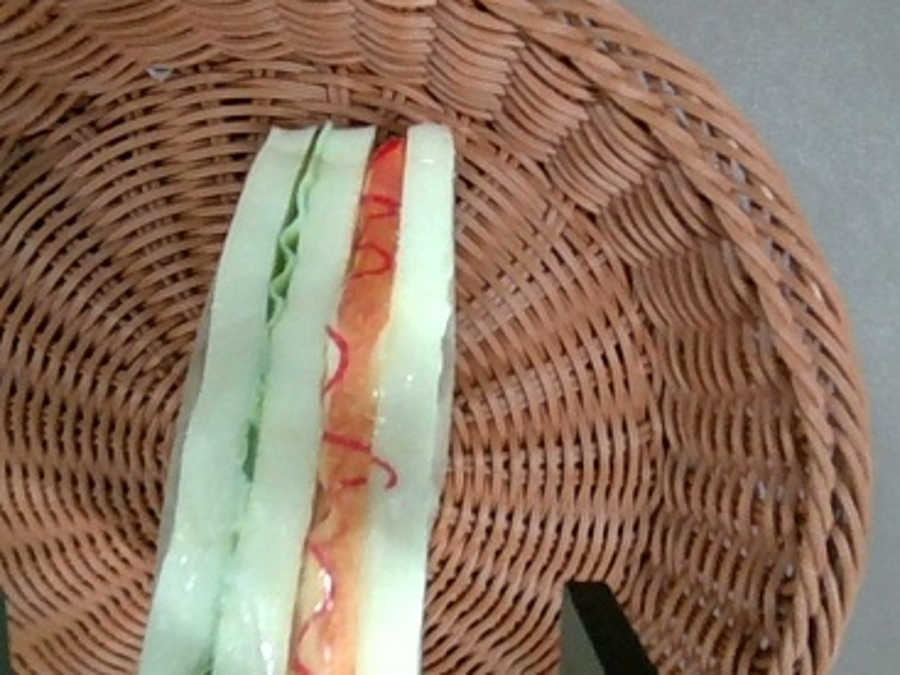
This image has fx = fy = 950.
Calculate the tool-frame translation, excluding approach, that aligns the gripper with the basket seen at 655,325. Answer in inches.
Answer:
It's 3.1 in to the right and 1.1 in up in the gripper's frame.
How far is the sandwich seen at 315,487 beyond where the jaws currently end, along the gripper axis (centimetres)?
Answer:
The sandwich seen at 315,487 is 2.1 cm ahead.
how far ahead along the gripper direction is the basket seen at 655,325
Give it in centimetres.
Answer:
Close to 9.7 cm.
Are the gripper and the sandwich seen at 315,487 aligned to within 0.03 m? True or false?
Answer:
true
